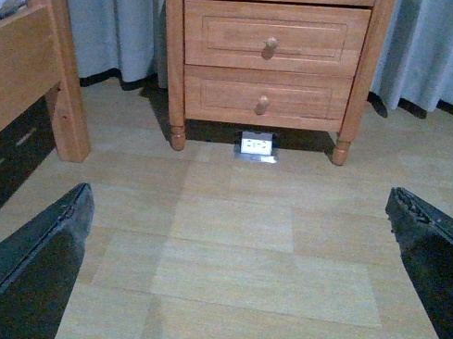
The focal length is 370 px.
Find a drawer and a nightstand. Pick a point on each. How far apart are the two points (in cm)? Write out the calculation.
Drawer: pixel (229, 33), depth ≈ 79.6 cm
Nightstand: pixel (276, 26), depth ≈ 76.9 cm
Difference in the image plane ≈ 9.7 cm
Depth difference = 79.6 − 76.9 = 2.7 cm
Distance = √(difference in the image plane² + depth difference²) = √(9.7² + 2.7²) = 10.1 cm
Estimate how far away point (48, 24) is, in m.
0.709
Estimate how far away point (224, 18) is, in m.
0.779
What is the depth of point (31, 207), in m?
0.792
